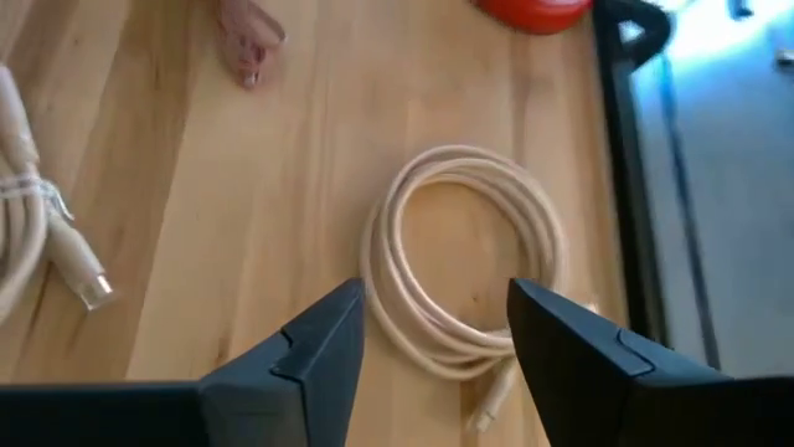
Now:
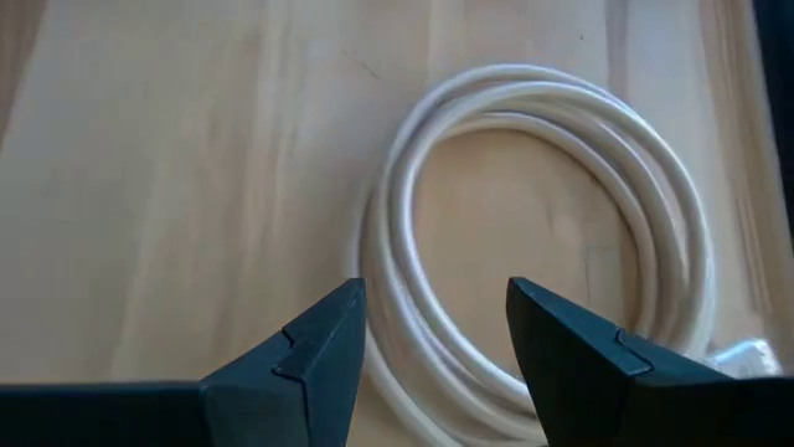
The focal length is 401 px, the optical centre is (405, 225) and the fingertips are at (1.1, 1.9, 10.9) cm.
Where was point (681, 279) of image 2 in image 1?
[547, 272]
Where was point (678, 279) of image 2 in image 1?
[545, 272]
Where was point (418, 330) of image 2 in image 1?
[407, 297]
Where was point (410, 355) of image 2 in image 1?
[402, 311]
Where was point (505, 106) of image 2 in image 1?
[453, 170]
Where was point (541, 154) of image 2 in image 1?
[472, 198]
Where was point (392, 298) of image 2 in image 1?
[390, 277]
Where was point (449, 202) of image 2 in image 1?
[419, 225]
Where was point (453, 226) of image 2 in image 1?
[421, 239]
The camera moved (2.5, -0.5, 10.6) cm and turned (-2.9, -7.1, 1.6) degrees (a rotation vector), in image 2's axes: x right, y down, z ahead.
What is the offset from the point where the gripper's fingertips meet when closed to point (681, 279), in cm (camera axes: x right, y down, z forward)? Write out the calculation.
Same point in image 1: (547, 272)
Lens distortion: small
Without the rotation = (547, 272) rotated by (2.9, 7.1, -1.6) degrees = (606, 249)
Disparity in x = 606 - 681 = -75 px
Pixels from centre = 606 - 405 = 201 px
Depth = (focal length * move right - pixels from centre * move ahead) / disparity = (401 * 2.5 - 201 * 10.6) / (-75) = (1002.5 - 2130.6) / (-75) = -1128.1 / (-75) = 15.0 cm
Right of the camera = (x - centre x) * depth / focal length = (681 - 405) * 15.0 / 401 = 10.3 cm
Down from the camera = (y - centre y) * depth / focal length = (279 - 225) * 15.0 / 401 = 2.0 cm
From the fingertips = (right, down, depth) - fingertips = (10.3, 2.0, 15.0) - (1.1, 1.9, 10.9) = (9.2, 0.1, 4.1) cm
Between the fingers? no
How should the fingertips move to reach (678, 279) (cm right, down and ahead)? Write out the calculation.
Same point in image 1: (545, 272)
Lens distortion: small
Without the rotation = (545, 272) rotated by (2.9, 7.1, -1.6) degrees = (604, 249)
Disparity in x = 604 - 678 = -74 px
Pixels from centre = 604 - 405 = 199 px
Depth = (focal length * move right - pixels from centre * move ahead) / disparity = (401 * 2.5 - 199 * 10.6) / (-74) = (1002.5 - 2109.4) / (-74) = -1106.9 / (-74) = 15.0 cm
Right of the camera = (x - centre x) * depth / focal length = (678 - 405) * 15.0 / 401 = 10.2 cm
Down from the camera = (y - centre y) * depth / focal length = (279 - 225) * 15.0 / 401 = 2.0 cm
From the fingertips = (right, down, depth) - fingertips = (10.2, 2.0, 15.0) - (1.1, 1.9, 10.9) = (9.1, 0.1, 4.1) cm
Between the fingers? no
